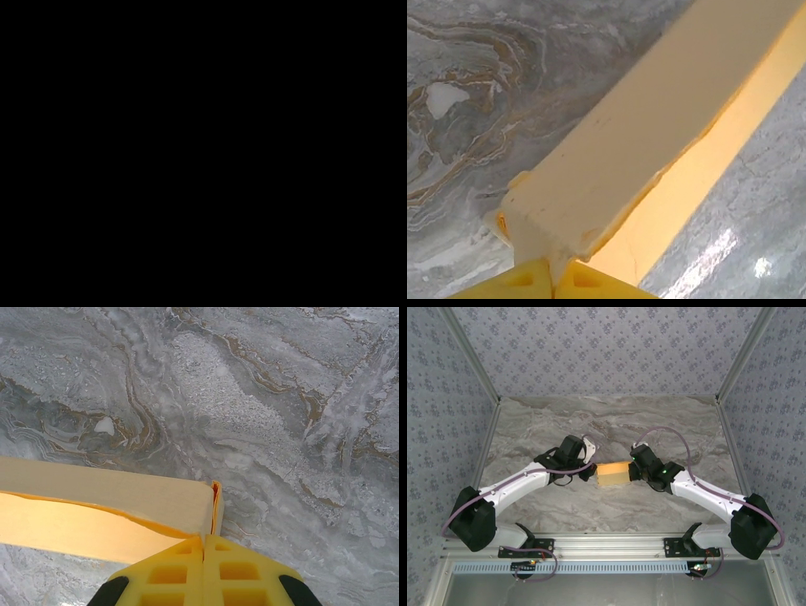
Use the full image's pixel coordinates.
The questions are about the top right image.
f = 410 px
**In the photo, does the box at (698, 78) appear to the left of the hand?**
No

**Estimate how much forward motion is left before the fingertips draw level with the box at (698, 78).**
The box at (698, 78): 3.8 centimetres.

